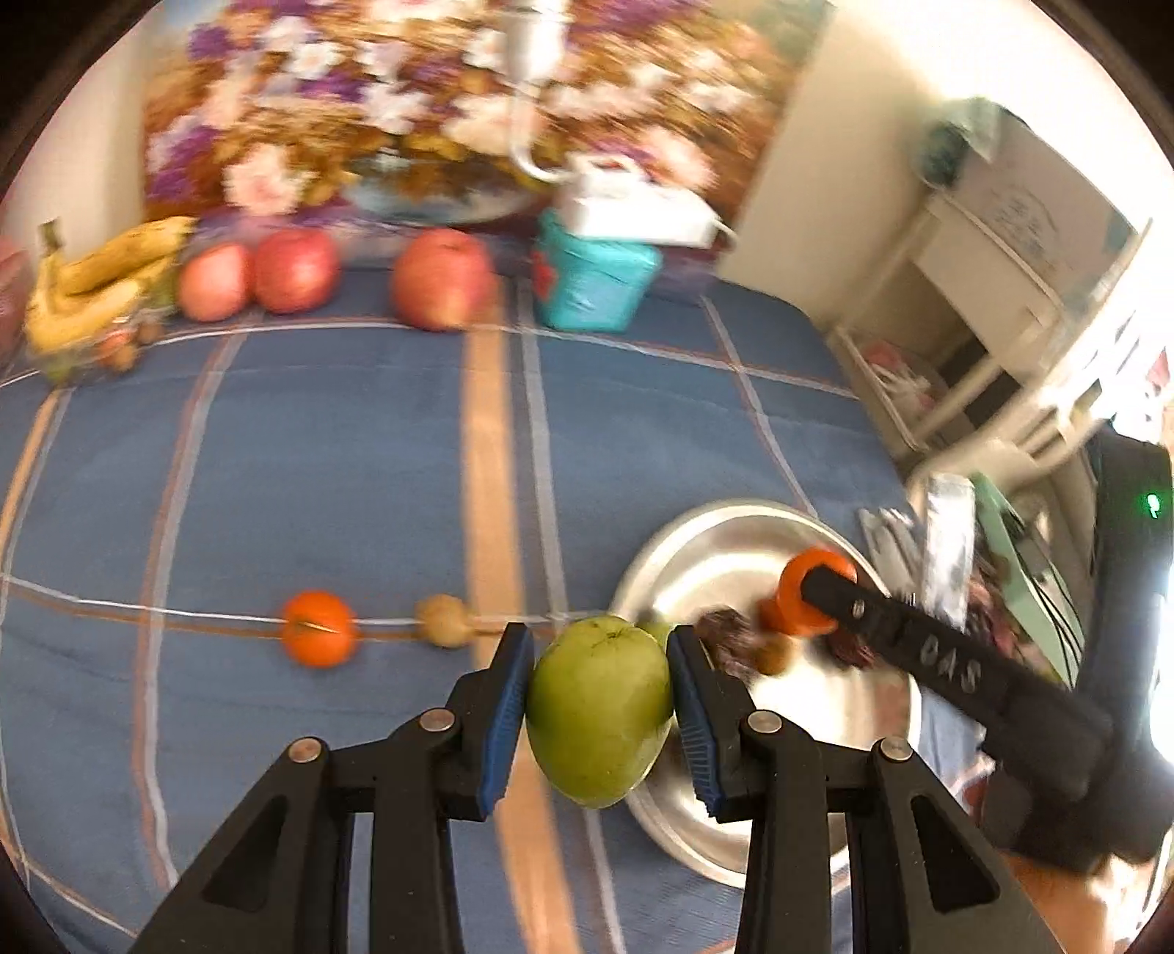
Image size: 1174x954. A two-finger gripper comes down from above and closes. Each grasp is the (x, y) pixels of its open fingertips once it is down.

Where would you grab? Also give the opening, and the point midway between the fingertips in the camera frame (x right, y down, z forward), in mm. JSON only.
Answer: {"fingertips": [[398, 627], [495, 622]], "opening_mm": 47, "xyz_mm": [-69, 52, 201]}

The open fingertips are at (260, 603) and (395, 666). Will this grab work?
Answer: Yes

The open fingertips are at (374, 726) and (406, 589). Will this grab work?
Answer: No

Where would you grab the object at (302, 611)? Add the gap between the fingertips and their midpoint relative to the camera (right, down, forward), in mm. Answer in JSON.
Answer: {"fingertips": [[291, 680], [357, 589]], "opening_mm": 57, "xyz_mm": [-126, 55, 178]}

